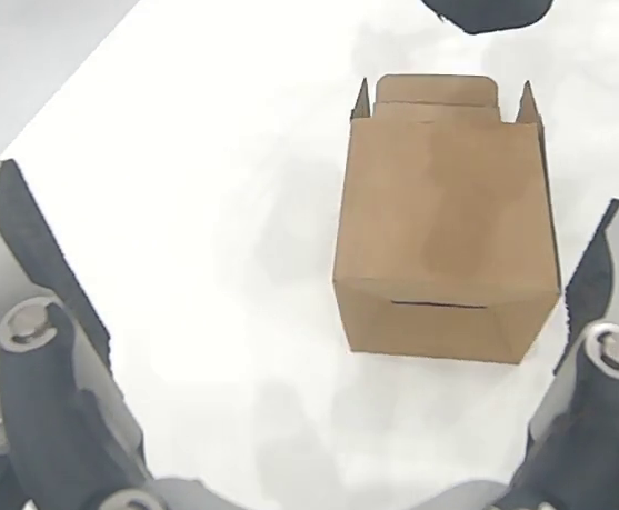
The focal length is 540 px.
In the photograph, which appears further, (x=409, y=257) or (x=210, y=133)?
(x=210, y=133)

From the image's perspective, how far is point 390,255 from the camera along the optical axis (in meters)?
0.20

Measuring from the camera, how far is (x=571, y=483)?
0.218ft

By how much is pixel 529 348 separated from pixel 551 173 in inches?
4.26

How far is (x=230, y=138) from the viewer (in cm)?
34.6

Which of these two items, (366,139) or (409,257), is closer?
(409,257)

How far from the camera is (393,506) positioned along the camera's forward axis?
0.763ft

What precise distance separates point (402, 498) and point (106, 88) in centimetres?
33.1

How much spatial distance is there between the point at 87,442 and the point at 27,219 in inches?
1.70

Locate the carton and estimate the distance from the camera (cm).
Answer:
(446, 229), 20.4 cm

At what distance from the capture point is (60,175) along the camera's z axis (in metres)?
0.35

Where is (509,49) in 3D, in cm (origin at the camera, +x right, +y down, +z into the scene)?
(14.1, -14.3, 35.1)

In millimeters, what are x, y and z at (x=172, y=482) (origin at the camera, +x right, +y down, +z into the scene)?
(-16, 27, 69)

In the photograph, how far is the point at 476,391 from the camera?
25.1 cm

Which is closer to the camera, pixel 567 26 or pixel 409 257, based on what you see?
pixel 409 257

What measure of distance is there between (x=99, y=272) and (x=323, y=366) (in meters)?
0.14

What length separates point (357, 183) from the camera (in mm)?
217

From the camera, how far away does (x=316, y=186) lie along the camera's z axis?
1.043 feet
